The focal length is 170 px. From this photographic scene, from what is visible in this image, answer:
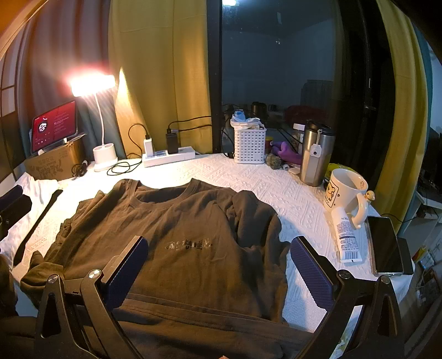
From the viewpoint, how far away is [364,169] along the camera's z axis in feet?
2.113

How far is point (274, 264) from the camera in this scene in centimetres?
22.2

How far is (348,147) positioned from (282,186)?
671mm

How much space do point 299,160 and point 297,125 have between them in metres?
0.120

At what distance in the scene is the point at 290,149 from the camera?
489 mm

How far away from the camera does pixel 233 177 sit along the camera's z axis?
18.37 inches

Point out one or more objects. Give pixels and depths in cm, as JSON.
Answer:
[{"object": "white table cover", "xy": [276, 188], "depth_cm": 41.7}]

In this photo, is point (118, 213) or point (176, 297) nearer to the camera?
point (176, 297)

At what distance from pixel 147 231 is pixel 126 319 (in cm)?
17.0

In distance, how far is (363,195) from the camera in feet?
0.801

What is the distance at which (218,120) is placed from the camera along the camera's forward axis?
0.542 m

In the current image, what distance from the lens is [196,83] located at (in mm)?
442

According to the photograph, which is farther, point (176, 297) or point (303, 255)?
point (176, 297)

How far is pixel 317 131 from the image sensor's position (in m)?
0.336

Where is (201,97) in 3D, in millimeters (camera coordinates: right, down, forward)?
(-54, -285, 472)

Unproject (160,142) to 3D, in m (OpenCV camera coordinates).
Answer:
(-0.218, -0.171, 0.582)

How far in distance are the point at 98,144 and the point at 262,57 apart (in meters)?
0.819

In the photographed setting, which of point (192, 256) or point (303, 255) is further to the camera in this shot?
point (192, 256)
